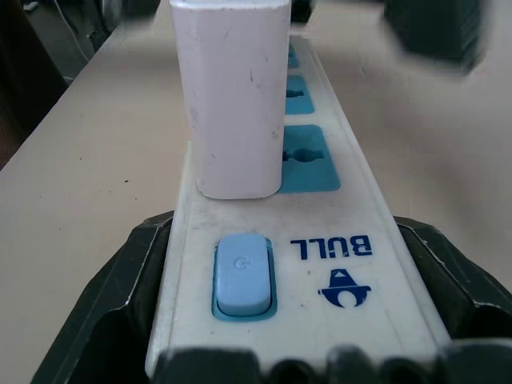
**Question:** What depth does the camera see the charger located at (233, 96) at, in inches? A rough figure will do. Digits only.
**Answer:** 3

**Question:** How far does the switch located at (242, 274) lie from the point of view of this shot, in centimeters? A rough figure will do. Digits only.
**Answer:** 6

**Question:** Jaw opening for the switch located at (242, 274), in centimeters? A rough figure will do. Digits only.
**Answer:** 1

